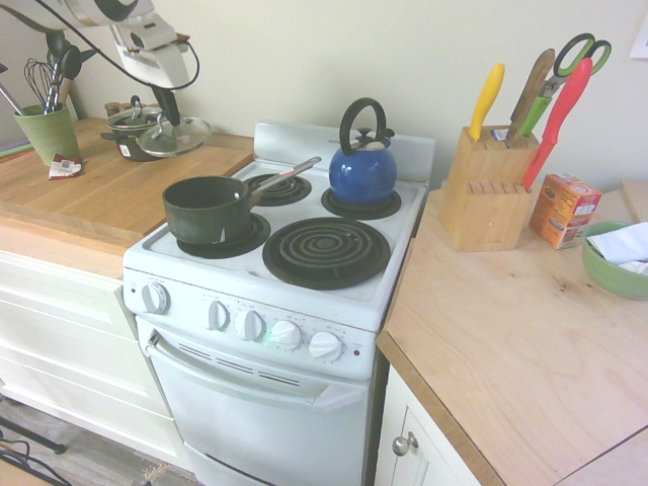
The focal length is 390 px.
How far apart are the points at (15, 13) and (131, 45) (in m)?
0.166
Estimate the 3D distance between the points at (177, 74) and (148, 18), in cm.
10.2
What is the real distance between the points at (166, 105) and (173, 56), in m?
0.133
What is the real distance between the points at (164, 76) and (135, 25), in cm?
9.0
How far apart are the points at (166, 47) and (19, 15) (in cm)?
21.1
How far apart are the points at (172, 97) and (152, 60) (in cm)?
9.5
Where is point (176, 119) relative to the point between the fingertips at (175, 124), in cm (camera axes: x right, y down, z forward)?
0.7, -0.5, -1.2
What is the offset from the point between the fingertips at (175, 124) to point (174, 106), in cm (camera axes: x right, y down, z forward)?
1.0, -2.7, -3.3
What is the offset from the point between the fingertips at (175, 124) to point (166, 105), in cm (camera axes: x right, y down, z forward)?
-0.1, -2.3, -4.9
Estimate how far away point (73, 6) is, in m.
0.590
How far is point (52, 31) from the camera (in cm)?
63.9
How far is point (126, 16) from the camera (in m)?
0.626
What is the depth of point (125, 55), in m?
0.801
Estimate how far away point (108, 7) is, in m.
0.595
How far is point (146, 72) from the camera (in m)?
0.775
